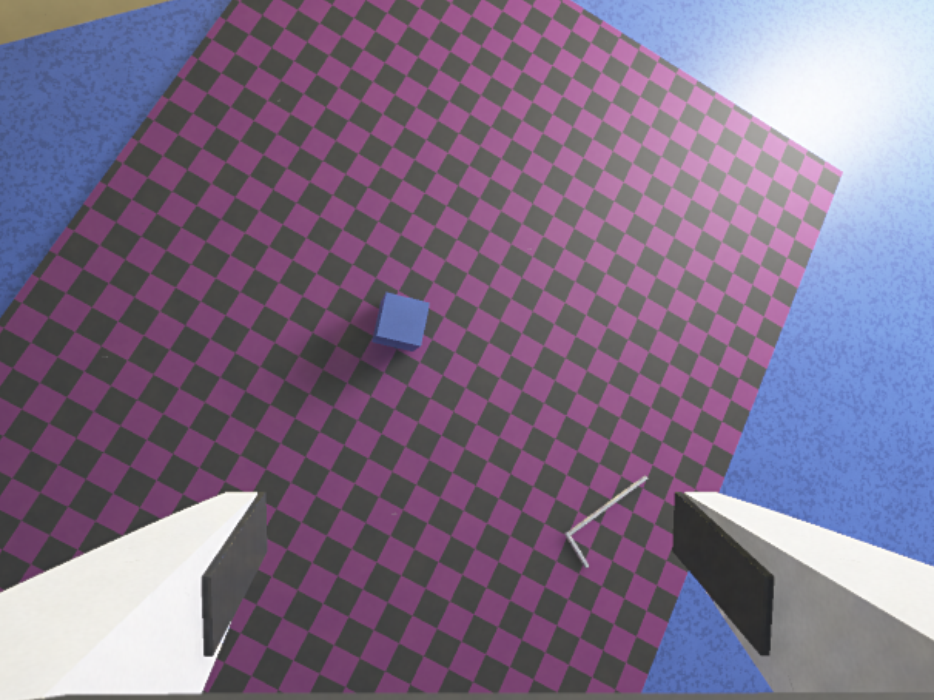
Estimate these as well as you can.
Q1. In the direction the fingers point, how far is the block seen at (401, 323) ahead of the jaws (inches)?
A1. 10.1 in

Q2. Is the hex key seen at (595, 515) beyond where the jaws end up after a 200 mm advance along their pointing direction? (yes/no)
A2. Yes

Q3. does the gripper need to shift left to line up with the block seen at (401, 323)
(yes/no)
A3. Yes

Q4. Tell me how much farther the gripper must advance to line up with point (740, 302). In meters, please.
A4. 0.334 m

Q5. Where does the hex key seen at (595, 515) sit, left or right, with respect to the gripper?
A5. Right

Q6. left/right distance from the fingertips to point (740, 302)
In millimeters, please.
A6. Right by 218 mm

